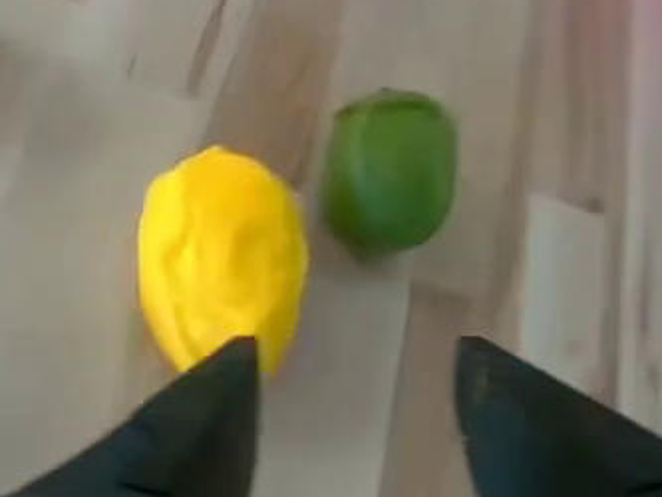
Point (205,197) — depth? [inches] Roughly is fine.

7

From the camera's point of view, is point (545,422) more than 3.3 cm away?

yes

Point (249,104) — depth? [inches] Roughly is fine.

9

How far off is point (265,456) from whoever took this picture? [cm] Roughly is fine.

19

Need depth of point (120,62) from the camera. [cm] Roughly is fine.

22

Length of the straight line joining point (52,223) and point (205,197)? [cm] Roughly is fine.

6

